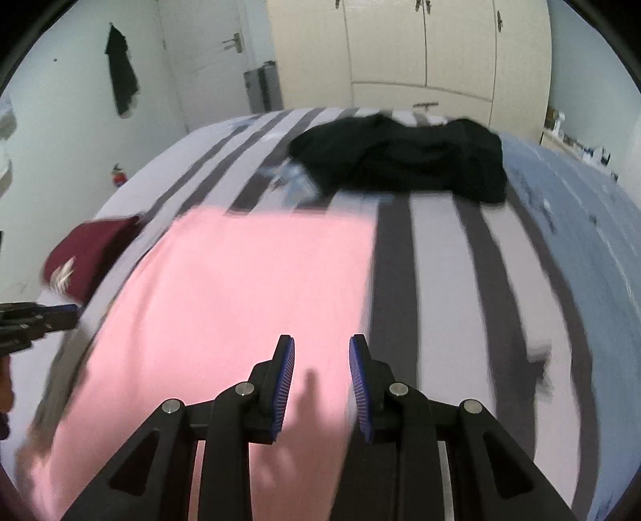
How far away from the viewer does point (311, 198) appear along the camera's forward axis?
30.1cm

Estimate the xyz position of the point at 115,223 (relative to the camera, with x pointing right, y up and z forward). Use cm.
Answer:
(-35.3, 9.4, 31.2)

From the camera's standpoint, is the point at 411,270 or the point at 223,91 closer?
the point at 411,270

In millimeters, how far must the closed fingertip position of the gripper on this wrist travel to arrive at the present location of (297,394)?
45

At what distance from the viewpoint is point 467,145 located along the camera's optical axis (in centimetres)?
23.8

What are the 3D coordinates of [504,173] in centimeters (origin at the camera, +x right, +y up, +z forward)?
(25.5, 14.6, 25.3)

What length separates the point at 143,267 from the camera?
0.246m

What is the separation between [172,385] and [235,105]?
2164 millimetres

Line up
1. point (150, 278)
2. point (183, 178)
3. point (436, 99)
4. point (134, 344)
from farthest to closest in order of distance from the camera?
point (436, 99)
point (183, 178)
point (150, 278)
point (134, 344)

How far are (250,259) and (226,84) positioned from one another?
208.7 centimetres

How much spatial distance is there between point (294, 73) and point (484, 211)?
1273 mm

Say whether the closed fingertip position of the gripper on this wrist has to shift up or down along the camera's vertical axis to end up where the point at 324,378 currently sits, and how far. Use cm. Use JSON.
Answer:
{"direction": "down", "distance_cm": 2.8}

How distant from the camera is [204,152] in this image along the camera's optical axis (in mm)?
500

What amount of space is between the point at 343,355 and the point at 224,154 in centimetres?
48.4

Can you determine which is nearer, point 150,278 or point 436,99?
point 150,278

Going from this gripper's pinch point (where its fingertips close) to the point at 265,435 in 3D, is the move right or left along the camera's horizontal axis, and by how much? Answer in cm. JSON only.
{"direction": "left", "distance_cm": 1.8}

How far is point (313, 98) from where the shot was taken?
1076mm

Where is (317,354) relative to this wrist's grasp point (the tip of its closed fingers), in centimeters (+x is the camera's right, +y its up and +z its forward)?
(-0.4, -1.5, 3.6)

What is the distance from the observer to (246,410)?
7.0 cm

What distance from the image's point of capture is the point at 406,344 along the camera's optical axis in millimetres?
165

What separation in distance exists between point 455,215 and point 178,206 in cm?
39.3

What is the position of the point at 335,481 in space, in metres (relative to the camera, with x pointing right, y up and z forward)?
(0.008, -0.117, 0.109)

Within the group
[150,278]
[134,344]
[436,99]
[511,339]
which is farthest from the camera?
[436,99]

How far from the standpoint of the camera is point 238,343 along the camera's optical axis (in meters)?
0.175

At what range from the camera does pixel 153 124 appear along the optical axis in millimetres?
1473

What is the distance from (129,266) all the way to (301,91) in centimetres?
126.9
